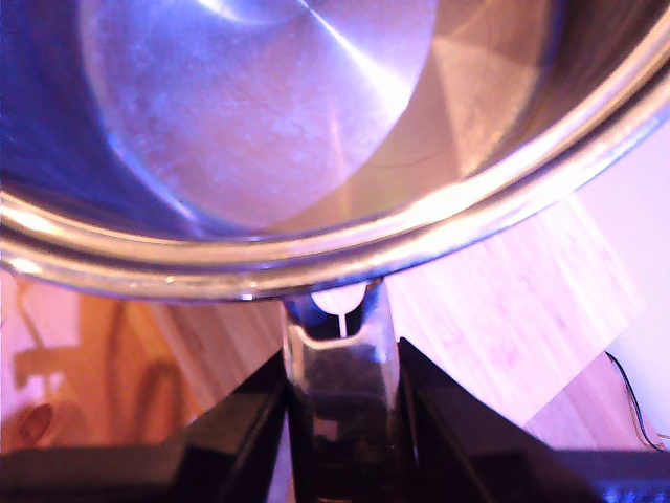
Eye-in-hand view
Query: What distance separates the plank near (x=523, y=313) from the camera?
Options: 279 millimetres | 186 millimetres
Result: 279 millimetres
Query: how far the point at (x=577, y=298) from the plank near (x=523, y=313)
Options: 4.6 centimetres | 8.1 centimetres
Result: 4.6 centimetres
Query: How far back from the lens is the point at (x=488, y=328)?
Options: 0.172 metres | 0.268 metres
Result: 0.268 metres
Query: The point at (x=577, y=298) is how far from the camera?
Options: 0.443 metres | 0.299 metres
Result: 0.299 metres
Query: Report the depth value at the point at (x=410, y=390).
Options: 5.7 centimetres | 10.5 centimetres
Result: 10.5 centimetres
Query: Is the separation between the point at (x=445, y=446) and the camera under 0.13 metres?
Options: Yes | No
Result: Yes
